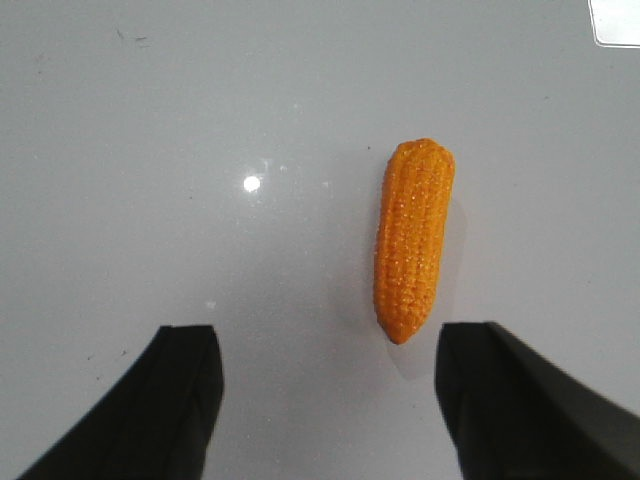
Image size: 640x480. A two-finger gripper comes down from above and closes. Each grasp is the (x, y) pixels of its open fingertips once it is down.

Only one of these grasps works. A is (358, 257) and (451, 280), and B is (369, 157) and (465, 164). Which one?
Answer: A

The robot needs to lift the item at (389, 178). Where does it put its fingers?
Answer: [[360, 236], [456, 253]]

